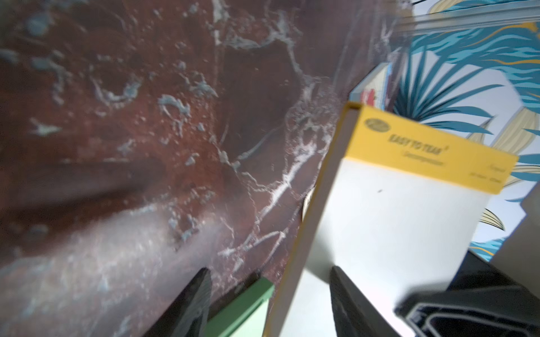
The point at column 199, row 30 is 0.000 m above the table.
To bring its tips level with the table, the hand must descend 0.065 m.
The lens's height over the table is 0.108 m.
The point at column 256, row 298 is 0.016 m above the table.
